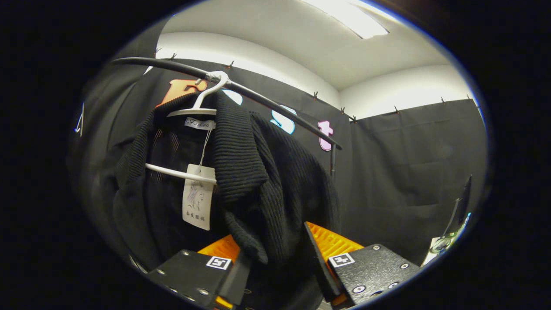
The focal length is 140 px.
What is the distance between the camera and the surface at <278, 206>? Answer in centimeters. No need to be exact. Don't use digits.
Eleven centimetres
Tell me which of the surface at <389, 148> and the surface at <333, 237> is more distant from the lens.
The surface at <389, 148>
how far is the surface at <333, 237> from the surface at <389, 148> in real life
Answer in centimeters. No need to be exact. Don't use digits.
One hundred thirty-two centimetres
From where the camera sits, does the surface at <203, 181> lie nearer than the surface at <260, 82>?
Yes
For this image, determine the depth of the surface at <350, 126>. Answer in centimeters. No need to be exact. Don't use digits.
One hundred thirty centimetres
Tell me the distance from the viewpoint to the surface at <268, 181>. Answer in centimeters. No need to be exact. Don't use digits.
Twelve centimetres
